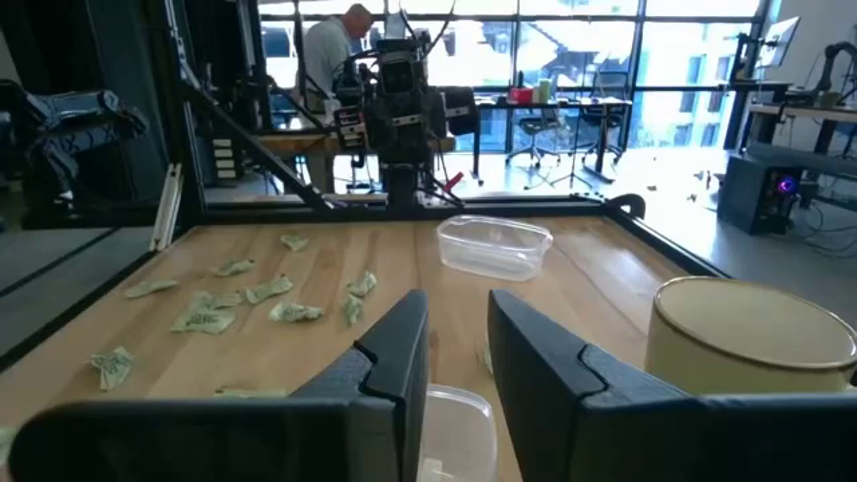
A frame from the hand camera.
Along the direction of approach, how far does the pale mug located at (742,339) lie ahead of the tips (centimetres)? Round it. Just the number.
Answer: 9
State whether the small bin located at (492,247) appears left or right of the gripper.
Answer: right
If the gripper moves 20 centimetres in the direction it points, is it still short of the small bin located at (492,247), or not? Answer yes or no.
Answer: yes
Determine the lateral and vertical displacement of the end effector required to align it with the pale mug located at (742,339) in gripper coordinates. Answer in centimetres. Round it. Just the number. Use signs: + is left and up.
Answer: [-15, -7]
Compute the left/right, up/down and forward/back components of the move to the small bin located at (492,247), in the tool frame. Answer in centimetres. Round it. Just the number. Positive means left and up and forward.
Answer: [-7, -15, 41]
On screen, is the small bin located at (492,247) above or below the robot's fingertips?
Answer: above
